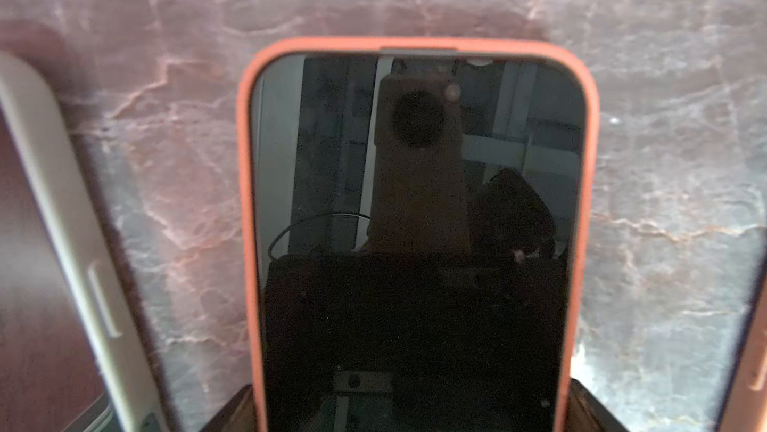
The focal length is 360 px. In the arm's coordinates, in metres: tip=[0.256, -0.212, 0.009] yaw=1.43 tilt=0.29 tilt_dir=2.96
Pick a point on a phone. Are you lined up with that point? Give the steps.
Phone: at (419, 149)
Going straight down, the gripper lands at: (410, 397)
Error right in the image ≈ 0.002 m
Error up in the image ≈ 0.062 m
Image right, in the arm's axes = (cos(yaw), sin(yaw)) = (cos(1.43), sin(1.43)) = (0.140, 0.990)
Image up, in the arm's axes = (-sin(yaw), cos(yaw)) = (-0.990, 0.140)
Move = error right × image right + error up × image up = 0.002 × (0.140, 0.990) + 0.062 × (-0.990, 0.140) = (-0.061, 0.011) m
New position = tip + move = (0.256, -0.212) + (-0.061, 0.011) = (0.195, -0.201) m
Distance to move = √((-0.061)² + 0.011²) = 0.062 m
Lined up (within 0.02 m)? 0.062 ≥ 0.02, so no
